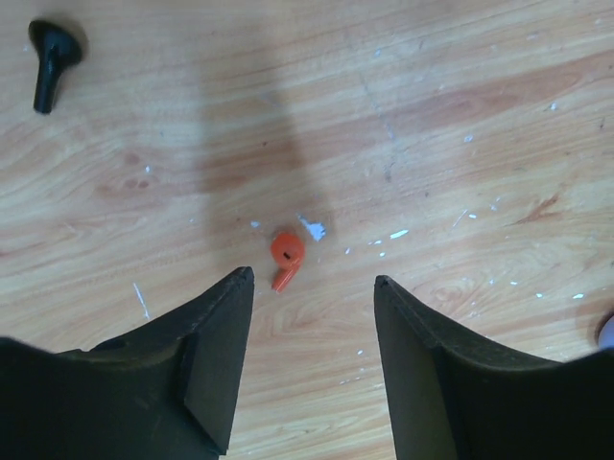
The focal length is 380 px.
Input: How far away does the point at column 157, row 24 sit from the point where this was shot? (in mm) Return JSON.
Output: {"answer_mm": 134}
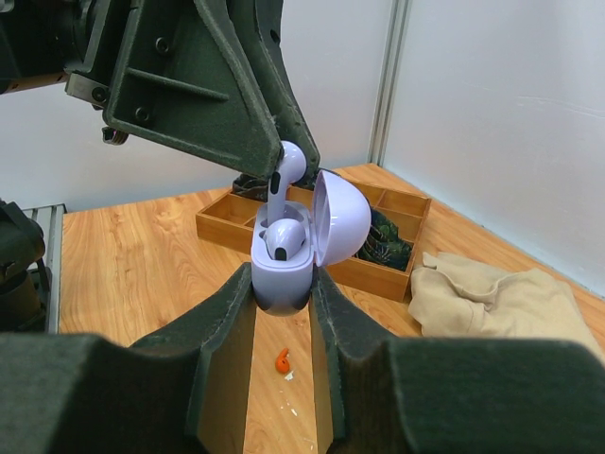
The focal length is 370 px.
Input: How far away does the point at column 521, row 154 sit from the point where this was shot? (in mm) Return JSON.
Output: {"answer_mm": 642}
